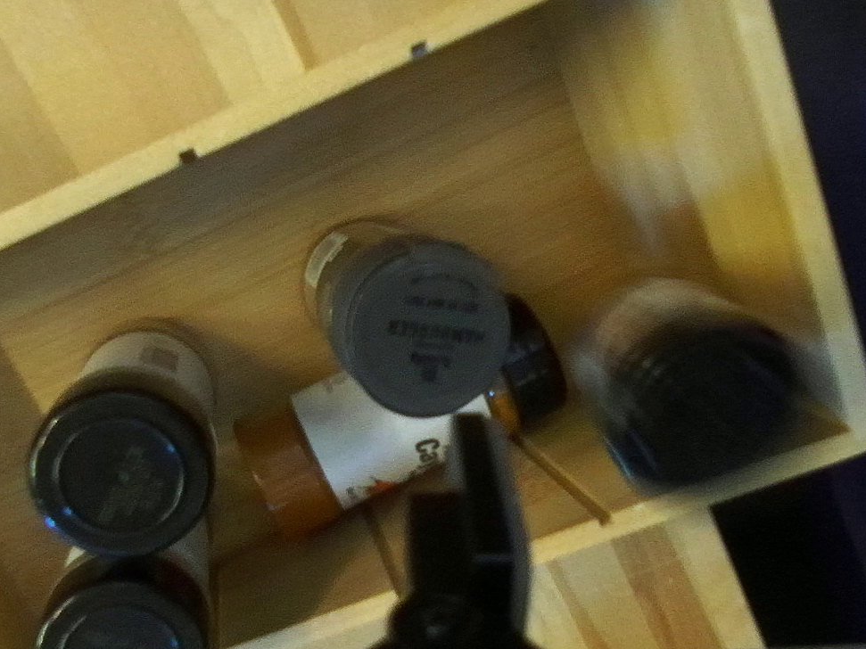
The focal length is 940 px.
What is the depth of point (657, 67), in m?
0.26
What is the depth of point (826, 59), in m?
0.43
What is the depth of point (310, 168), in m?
0.32
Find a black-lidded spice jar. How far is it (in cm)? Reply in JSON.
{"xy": [122, 451], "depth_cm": 22.6}
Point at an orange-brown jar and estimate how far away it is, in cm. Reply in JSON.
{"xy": [330, 447], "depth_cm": 30.4}
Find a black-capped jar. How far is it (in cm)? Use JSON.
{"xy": [127, 628], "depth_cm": 23.8}
